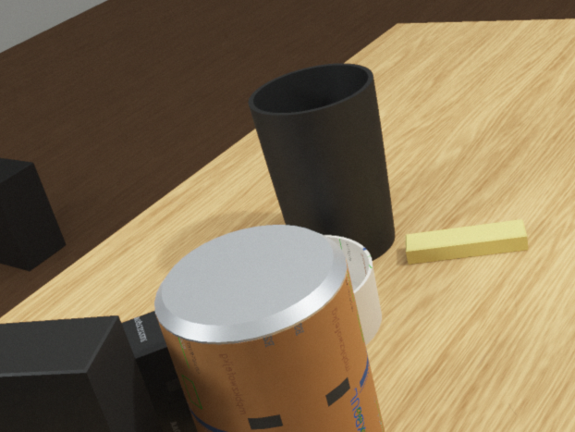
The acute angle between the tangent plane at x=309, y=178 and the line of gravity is 3°.
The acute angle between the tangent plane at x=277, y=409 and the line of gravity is 0°.
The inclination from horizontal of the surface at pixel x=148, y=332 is 0°.
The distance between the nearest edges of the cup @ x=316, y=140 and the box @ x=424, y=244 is 1.0 cm.
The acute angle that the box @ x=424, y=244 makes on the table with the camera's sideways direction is 6°.
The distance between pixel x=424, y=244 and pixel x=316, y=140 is 9.1 cm.
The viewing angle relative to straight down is 62°.
